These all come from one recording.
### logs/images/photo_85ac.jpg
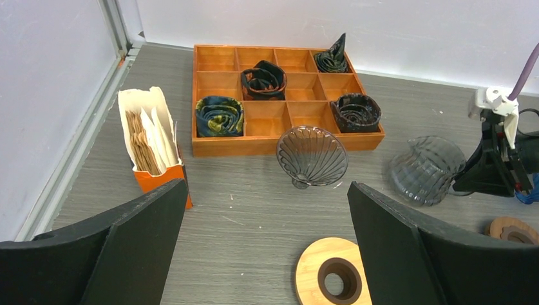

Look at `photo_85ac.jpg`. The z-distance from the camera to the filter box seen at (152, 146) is 0.364 metres.
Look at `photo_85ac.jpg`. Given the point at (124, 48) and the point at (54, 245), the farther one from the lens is the point at (124, 48).
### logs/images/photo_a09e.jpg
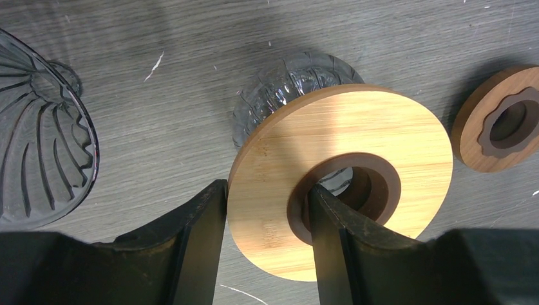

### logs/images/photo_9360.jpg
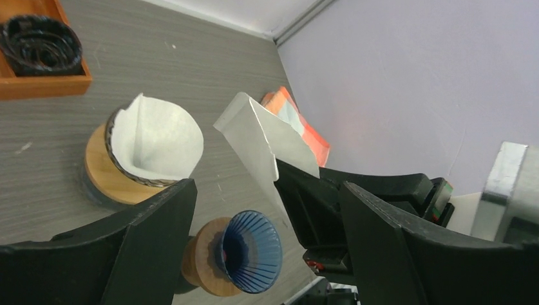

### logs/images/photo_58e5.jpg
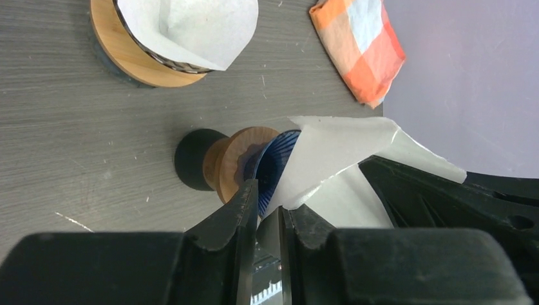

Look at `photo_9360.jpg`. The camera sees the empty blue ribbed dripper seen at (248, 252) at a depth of 0.375 metres.
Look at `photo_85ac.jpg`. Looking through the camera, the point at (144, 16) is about 0.617 metres away.
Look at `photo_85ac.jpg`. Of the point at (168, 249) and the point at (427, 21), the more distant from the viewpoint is the point at (427, 21).
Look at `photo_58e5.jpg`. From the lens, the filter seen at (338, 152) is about 0.144 metres away.
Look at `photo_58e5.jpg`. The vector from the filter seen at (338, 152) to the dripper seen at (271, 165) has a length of 0.121 metres.
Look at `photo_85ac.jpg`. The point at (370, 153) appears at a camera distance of 0.542 metres.
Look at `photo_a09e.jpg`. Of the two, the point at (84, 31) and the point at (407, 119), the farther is the point at (84, 31).
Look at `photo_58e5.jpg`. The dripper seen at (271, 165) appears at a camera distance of 0.259 metres.
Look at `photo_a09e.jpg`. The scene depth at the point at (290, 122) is 0.115 metres.
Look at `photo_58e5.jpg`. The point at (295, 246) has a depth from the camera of 0.063 metres.
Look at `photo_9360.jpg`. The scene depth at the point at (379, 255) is 0.095 metres.
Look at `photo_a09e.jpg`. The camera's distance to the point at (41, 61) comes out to 0.111 metres.
